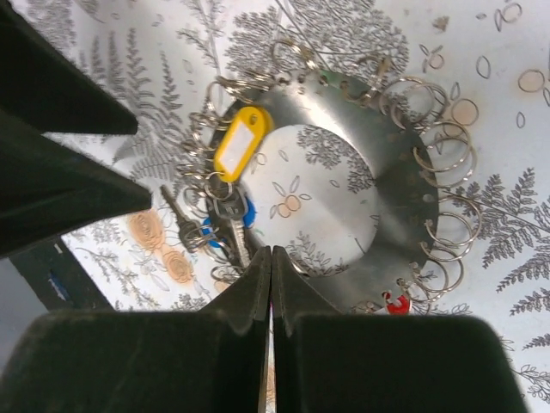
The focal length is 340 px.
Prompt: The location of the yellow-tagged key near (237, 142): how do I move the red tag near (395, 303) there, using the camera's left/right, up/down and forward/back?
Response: Left: 3.4 in, up: 3.5 in, forward: 0.5 in

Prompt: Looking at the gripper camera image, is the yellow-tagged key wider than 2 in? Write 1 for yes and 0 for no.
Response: 0

